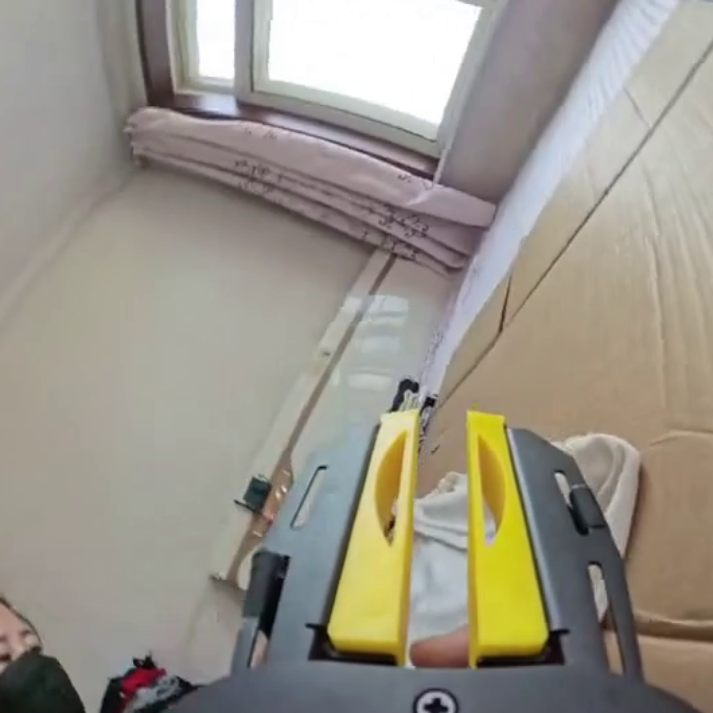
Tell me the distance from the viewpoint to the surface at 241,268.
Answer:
293.6 centimeters.
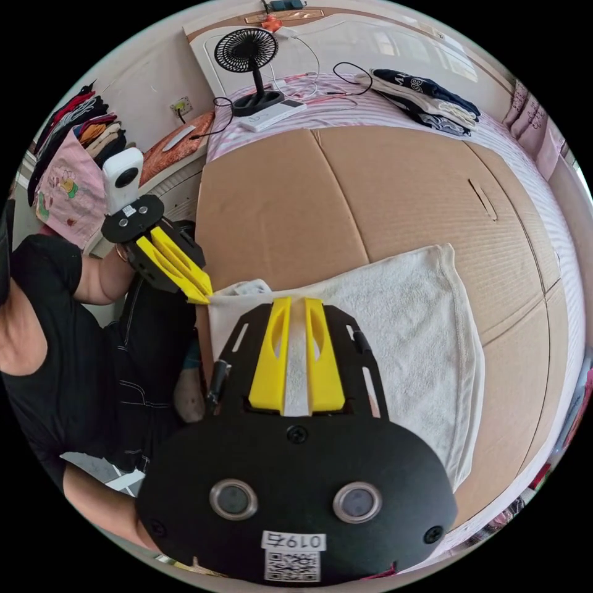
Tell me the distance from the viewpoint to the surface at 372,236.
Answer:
27.2 centimeters.
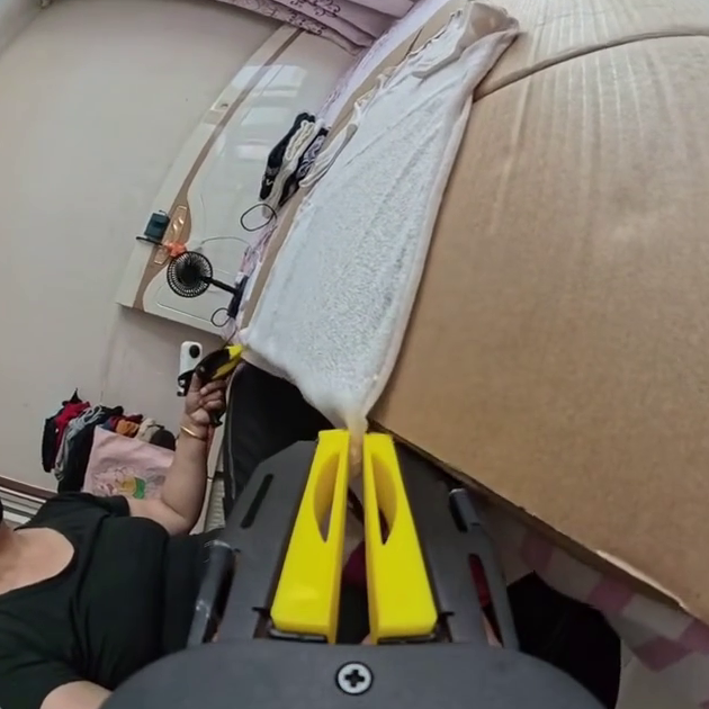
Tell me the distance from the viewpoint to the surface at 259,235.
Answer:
179.0 centimeters.
